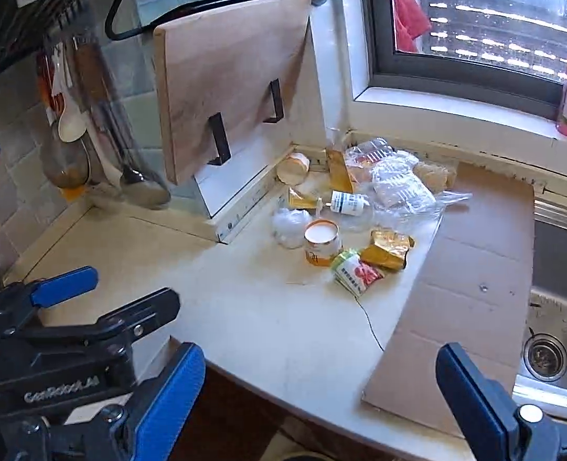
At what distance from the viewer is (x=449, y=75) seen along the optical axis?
607mm

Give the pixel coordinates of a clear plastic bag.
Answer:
(400, 192)

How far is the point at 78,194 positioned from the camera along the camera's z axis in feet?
2.062

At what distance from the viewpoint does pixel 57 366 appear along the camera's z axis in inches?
3.86

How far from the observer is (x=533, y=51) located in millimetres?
463

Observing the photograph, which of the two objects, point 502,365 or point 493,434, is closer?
point 493,434

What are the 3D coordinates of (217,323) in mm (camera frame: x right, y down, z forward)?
(-92, 124, 419)

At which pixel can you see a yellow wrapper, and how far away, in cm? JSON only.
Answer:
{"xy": [390, 249], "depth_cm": 40.9}

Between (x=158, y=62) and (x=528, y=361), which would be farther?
(x=528, y=361)

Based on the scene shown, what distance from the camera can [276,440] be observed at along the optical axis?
2.898 feet

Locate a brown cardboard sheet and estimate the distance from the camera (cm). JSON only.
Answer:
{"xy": [471, 278], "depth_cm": 37.4}

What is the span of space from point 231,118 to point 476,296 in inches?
16.50

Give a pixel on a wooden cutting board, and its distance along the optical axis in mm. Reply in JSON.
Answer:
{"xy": [225, 85], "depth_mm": 393}

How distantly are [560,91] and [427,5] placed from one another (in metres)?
0.354

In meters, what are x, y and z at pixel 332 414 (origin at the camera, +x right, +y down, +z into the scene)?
(0.048, 0.193, 0.297)

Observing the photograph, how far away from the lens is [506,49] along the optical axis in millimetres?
500

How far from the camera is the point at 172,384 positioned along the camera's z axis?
95mm

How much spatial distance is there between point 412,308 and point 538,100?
573mm

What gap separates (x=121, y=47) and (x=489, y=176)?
0.668m

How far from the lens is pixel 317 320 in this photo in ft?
1.286

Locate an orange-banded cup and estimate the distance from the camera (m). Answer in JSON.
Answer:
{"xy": [321, 242], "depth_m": 0.435}

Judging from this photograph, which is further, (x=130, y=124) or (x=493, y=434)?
(x=130, y=124)
